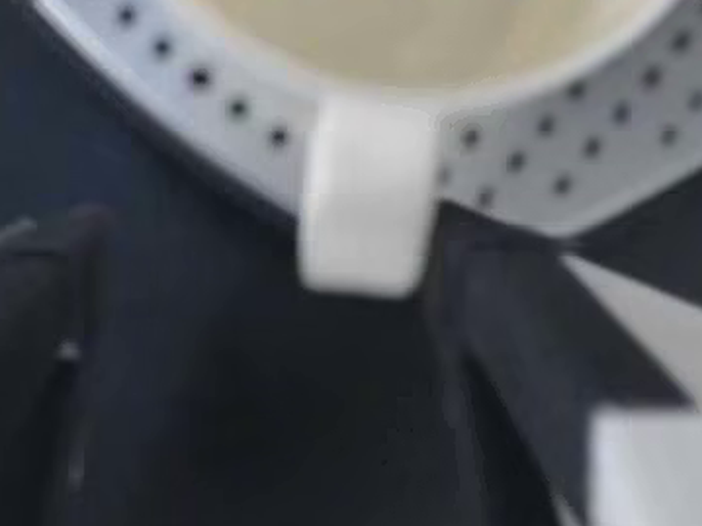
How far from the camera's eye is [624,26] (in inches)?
6.25

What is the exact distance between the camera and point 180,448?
257mm

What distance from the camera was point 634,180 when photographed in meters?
0.231

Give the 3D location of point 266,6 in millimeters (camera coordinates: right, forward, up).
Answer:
(-15, 227, 47)

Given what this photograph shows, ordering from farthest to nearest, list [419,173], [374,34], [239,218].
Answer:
[239,218], [374,34], [419,173]

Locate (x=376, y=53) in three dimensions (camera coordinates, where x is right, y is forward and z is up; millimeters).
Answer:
(5, 227, 38)

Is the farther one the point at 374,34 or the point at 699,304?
the point at 699,304

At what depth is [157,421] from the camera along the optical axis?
10.10 inches

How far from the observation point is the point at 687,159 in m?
0.231

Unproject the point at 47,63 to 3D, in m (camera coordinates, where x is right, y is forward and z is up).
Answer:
(-0.064, 0.258, 0.042)

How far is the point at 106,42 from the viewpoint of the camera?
226mm

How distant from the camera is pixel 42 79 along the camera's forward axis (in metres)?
0.258

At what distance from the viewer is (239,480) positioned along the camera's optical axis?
25.7 centimetres

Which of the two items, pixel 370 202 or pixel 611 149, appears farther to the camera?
pixel 611 149

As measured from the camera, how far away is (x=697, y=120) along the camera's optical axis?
0.232 meters

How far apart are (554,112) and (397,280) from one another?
0.241 feet

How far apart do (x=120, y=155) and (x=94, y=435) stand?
0.059 m

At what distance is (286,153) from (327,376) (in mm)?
54

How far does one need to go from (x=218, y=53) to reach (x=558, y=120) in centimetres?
6.3

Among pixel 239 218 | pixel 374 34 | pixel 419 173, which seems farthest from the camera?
pixel 239 218

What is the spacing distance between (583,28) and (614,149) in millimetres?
54

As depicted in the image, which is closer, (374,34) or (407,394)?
(374,34)

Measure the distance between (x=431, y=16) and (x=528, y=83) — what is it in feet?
0.263
